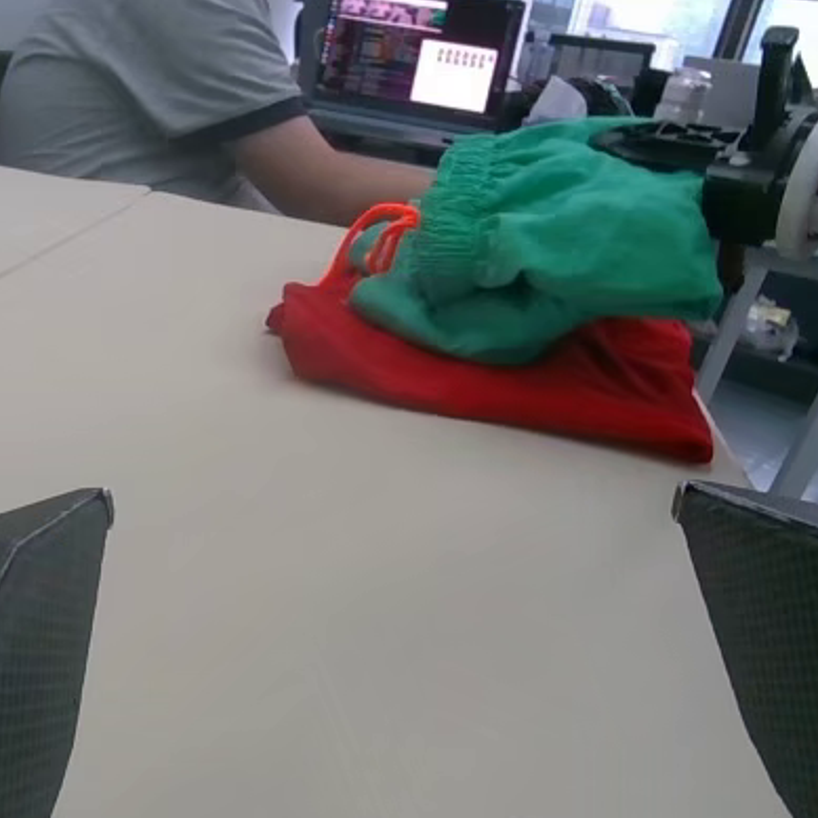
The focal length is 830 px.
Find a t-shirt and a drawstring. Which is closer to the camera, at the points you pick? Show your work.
T-shirt: pixel (150, 62), depth: about 87.8 cm
Drawstring: pixel (402, 215), depth: about 44.1 cm
Depths: 44.1 < 87.8
Closer to the camera: drawstring
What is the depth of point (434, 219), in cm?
39.5
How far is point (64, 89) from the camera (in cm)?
89.8
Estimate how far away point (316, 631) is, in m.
0.230
